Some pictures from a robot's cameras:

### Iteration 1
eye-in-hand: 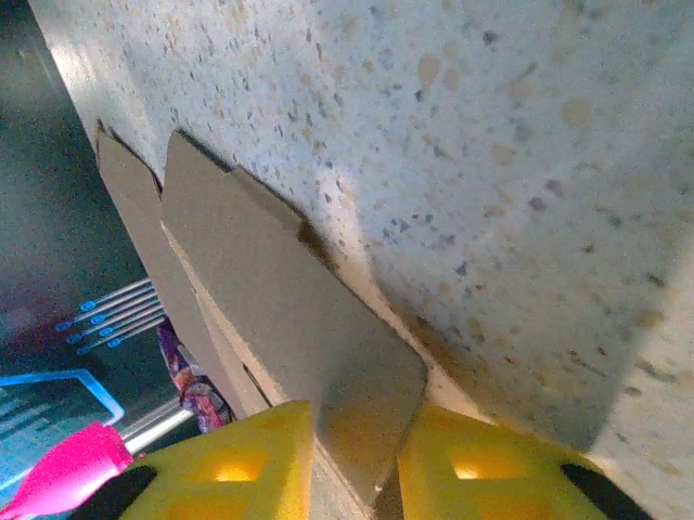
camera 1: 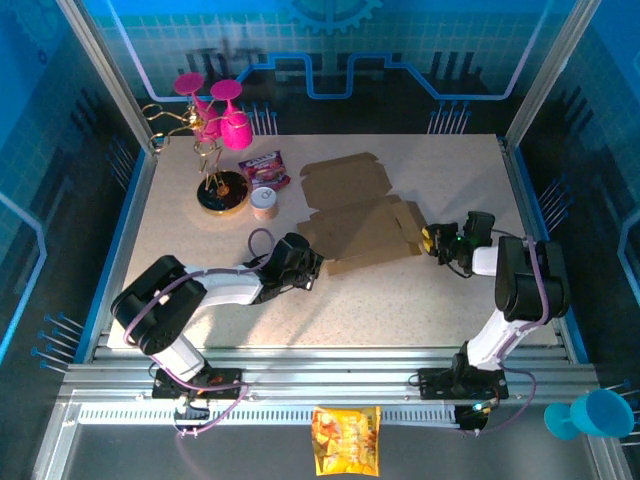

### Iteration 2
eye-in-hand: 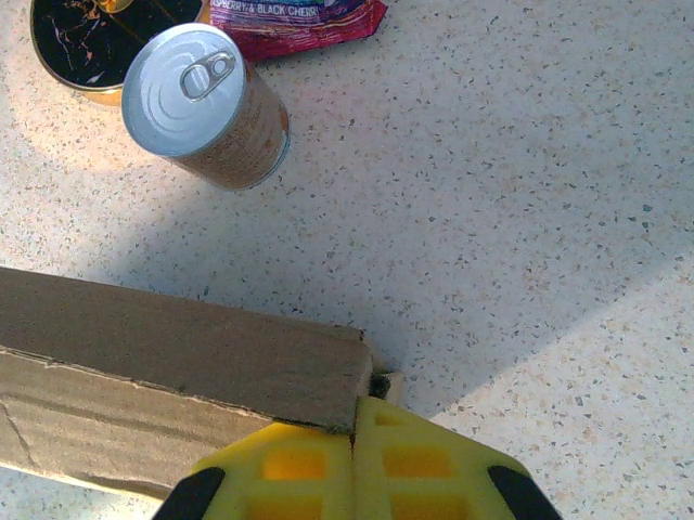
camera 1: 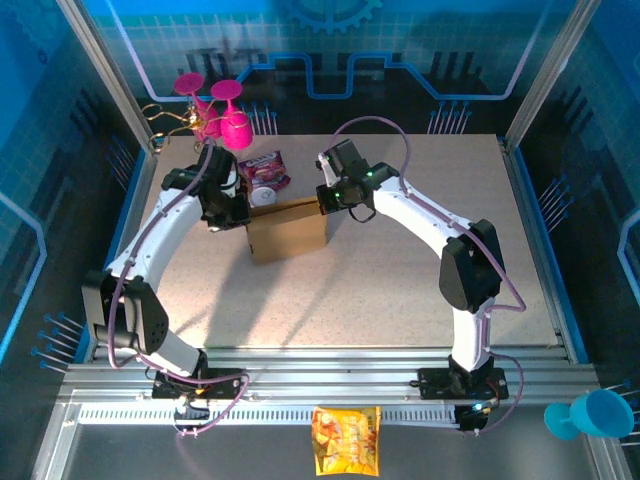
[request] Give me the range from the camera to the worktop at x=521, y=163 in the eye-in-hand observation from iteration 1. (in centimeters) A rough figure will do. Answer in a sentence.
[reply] The distance between the camera and the worktop at x=521, y=163 in the eye-in-hand observation from iteration 1 comes out to 5 cm.
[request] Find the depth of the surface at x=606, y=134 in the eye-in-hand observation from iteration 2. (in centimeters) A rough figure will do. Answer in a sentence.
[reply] The range from the camera to the surface at x=606, y=134 in the eye-in-hand observation from iteration 2 is 23 cm.
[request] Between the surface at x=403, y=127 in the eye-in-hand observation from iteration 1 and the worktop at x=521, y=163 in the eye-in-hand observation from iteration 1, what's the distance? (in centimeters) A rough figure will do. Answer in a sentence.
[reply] As the crow flies, the surface at x=403, y=127 in the eye-in-hand observation from iteration 1 to the worktop at x=521, y=163 in the eye-in-hand observation from iteration 1 is 2 cm.
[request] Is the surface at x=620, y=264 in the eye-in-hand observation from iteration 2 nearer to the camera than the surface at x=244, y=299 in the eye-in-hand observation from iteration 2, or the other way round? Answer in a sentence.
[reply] Between the surface at x=244, y=299 in the eye-in-hand observation from iteration 2 and the surface at x=620, y=264 in the eye-in-hand observation from iteration 2, the one closer to the camera is the surface at x=620, y=264 in the eye-in-hand observation from iteration 2.
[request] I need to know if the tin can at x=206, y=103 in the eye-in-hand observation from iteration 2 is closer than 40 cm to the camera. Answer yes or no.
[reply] yes
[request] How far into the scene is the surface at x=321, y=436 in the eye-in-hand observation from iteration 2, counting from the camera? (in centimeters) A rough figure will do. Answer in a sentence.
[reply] The range from the camera to the surface at x=321, y=436 in the eye-in-hand observation from iteration 2 is 7 cm.
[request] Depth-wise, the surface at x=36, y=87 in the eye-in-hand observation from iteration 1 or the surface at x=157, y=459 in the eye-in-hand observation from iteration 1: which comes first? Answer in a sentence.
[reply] Weighing the surface at x=36, y=87 in the eye-in-hand observation from iteration 1 against the surface at x=157, y=459 in the eye-in-hand observation from iteration 1 for camera distance, the nearer is the surface at x=157, y=459 in the eye-in-hand observation from iteration 1.
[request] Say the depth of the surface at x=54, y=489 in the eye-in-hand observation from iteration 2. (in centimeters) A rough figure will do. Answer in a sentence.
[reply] The surface at x=54, y=489 in the eye-in-hand observation from iteration 2 has a depth from the camera of 28 cm.
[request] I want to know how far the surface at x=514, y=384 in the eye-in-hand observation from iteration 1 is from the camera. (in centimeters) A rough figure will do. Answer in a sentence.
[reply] The estimated depth of the surface at x=514, y=384 in the eye-in-hand observation from iteration 1 from the camera is 7 cm.
